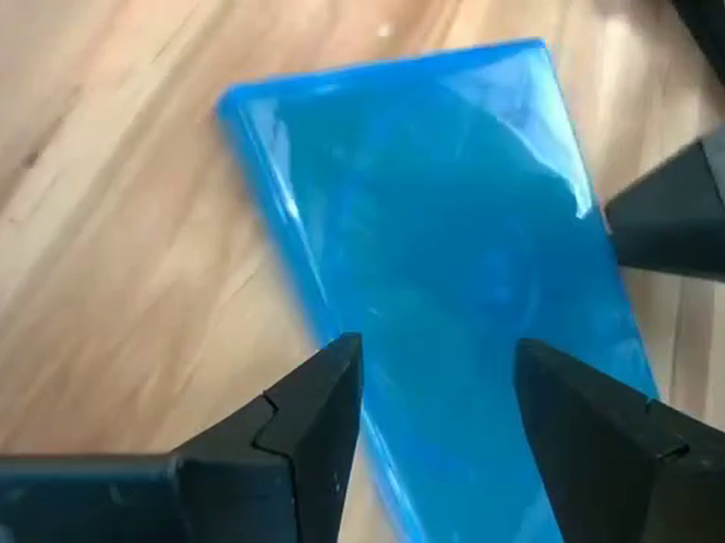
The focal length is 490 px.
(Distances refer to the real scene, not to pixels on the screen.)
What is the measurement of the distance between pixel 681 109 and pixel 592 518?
0.277 m

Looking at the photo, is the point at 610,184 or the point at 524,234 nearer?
the point at 524,234

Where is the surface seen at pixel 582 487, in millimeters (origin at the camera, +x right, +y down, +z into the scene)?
(35, 35, 75)

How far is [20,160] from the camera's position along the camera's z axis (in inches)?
3.79

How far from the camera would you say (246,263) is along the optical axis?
0.386ft

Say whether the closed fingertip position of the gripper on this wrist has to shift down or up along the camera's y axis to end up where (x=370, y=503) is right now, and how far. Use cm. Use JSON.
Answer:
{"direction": "down", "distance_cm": 4.2}

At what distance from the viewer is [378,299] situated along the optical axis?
133mm

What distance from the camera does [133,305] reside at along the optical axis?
0.103 metres

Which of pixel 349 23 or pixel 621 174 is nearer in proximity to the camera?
pixel 349 23

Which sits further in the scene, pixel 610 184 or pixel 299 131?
pixel 610 184

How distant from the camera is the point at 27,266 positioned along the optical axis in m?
0.095

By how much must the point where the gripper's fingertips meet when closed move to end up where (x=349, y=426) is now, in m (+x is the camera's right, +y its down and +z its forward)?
(-0.022, 0.008, -0.019)

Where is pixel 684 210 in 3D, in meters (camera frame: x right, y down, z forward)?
(0.121, -0.023, 0.172)

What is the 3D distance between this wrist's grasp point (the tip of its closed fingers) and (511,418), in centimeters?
6.3

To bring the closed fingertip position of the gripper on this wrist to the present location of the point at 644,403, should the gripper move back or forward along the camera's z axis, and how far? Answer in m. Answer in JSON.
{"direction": "back", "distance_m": 0.038}

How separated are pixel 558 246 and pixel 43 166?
0.155 m

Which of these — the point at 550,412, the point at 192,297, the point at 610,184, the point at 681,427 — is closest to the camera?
the point at 681,427

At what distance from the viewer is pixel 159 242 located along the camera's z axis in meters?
0.107

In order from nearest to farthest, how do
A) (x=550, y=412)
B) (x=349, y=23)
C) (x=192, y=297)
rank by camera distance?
(x=550, y=412) → (x=192, y=297) → (x=349, y=23)

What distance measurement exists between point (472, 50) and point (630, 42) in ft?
0.449

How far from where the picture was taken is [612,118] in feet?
0.726

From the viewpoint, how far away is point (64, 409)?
9.5 cm

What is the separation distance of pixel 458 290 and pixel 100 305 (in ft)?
0.310

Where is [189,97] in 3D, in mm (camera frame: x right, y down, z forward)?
(-39, -40, 115)

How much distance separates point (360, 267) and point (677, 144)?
0.228 meters

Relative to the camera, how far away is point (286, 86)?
123 mm

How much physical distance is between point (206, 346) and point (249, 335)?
0.010m
